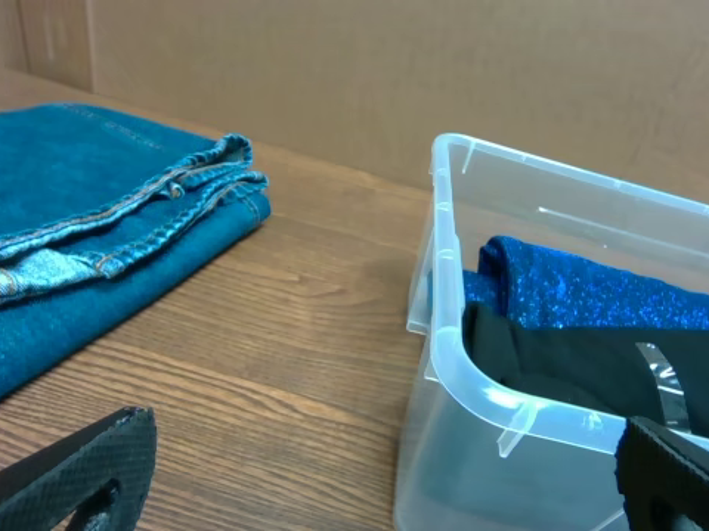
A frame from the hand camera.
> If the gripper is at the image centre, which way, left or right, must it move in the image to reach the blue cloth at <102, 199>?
left
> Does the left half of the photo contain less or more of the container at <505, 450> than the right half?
less
